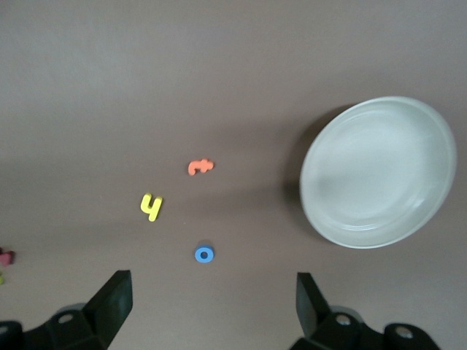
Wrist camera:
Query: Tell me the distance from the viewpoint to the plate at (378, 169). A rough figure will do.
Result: The depth is 15 in.
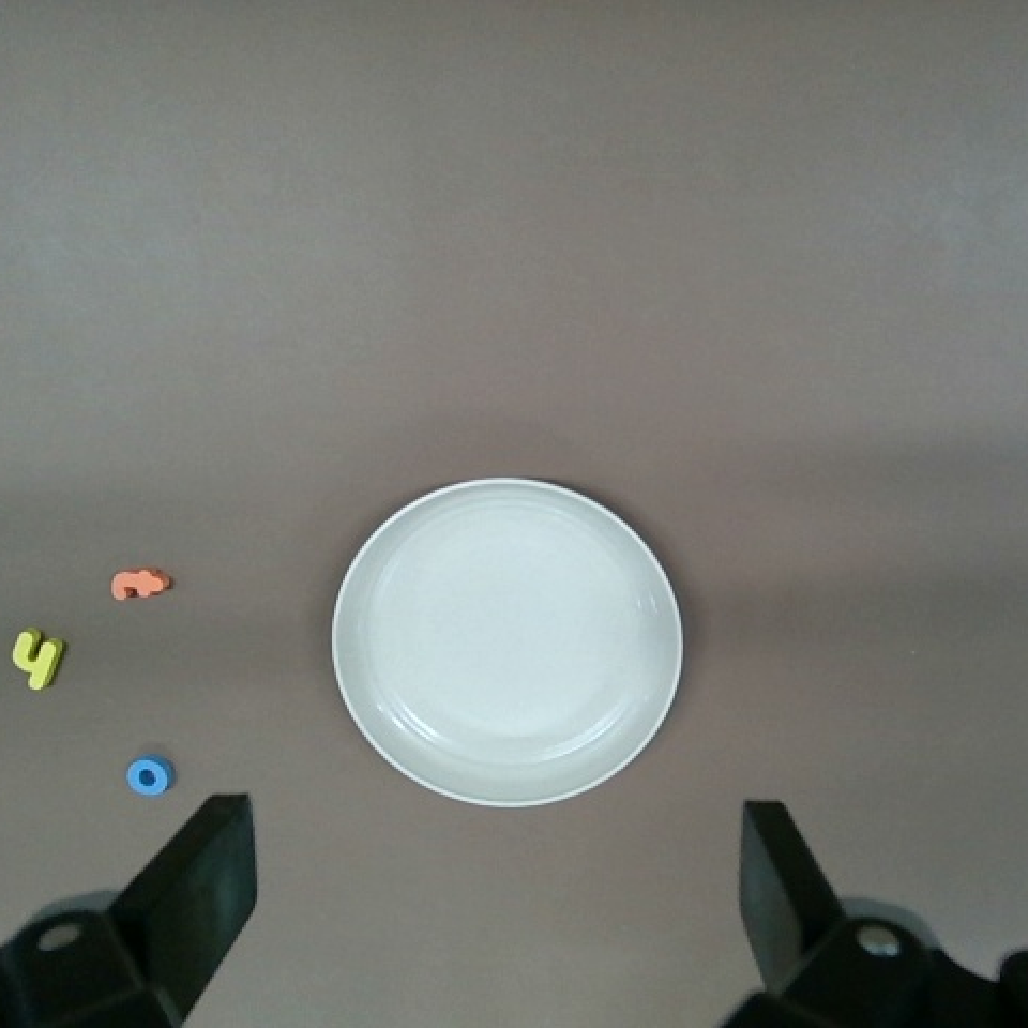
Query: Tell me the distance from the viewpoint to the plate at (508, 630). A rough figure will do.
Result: The depth is 19 in.
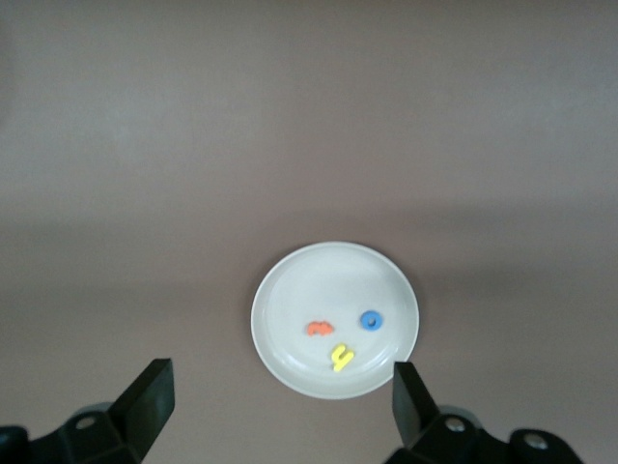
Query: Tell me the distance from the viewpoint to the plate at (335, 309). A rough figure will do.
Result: The depth is 18 in.
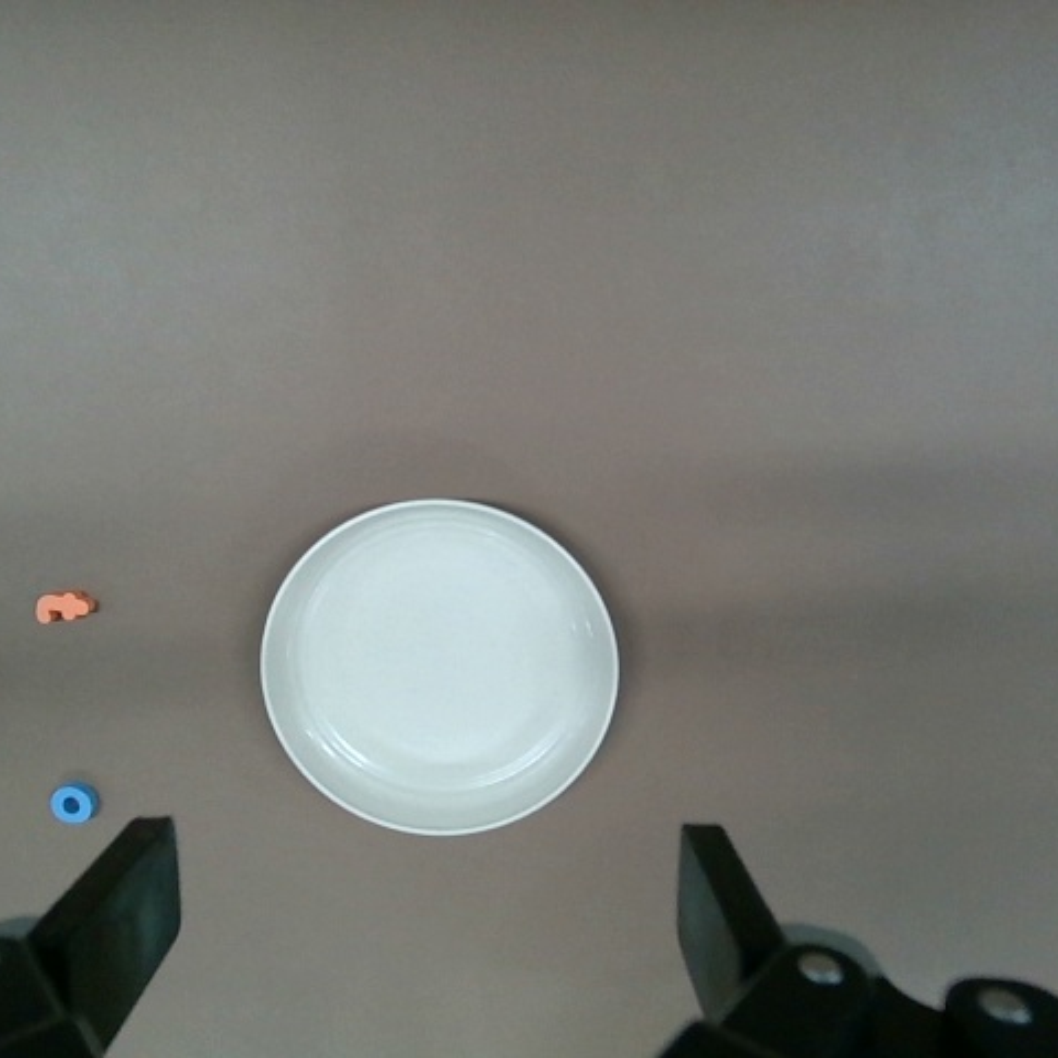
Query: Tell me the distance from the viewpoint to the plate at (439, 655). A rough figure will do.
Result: The depth is 19 in.
